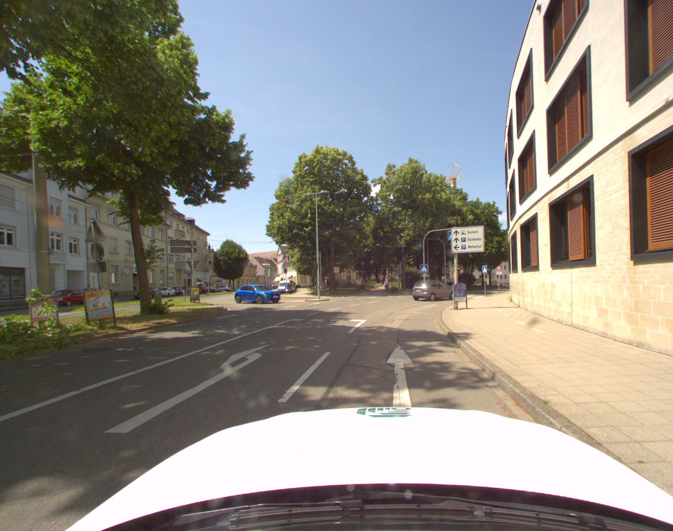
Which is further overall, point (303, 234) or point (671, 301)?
point (303, 234)

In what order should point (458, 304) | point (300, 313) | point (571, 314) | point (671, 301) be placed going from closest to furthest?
point (671, 301) < point (571, 314) < point (300, 313) < point (458, 304)

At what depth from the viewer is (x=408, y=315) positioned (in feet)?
50.1

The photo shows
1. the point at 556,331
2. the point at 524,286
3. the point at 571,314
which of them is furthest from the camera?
the point at 524,286

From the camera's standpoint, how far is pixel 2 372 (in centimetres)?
683

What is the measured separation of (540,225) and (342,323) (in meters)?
8.02

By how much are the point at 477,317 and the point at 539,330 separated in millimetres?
3768

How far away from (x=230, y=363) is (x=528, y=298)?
1212 centimetres

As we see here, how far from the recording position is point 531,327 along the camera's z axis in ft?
28.7

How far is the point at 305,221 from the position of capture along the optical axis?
3611 cm

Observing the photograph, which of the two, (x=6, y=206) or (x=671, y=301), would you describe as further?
(x=6, y=206)

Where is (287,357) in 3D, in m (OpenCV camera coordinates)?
(-0.98, 1.91, 7.11)

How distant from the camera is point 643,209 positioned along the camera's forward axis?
5586 millimetres

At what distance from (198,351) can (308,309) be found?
1143 cm

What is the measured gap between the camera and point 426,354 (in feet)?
22.0

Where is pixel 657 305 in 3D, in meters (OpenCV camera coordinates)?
(5.55, 0.67, 5.06)

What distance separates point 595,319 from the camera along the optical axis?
23.5 feet

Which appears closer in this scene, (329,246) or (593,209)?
(593,209)

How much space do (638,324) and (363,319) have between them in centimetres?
943

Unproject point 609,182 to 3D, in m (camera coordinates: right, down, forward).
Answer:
(5.81, -1.76, 6.48)

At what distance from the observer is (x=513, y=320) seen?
1032cm

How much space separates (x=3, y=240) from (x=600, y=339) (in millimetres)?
42857

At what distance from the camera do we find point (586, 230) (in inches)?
316
